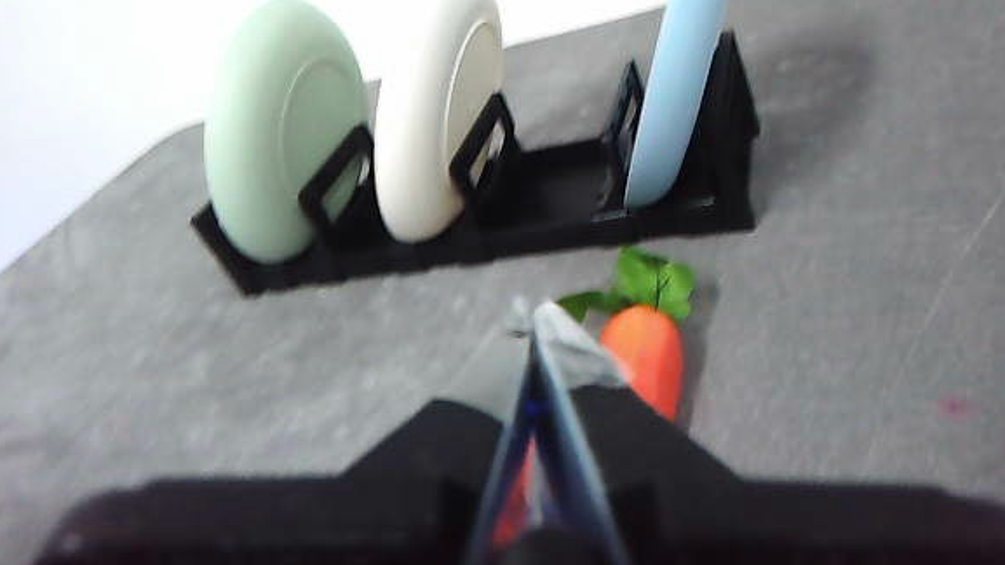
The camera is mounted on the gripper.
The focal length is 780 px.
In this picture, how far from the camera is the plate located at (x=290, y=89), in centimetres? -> 55.2 cm or so.
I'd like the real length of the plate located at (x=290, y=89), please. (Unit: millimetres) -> Around 177 mm long.
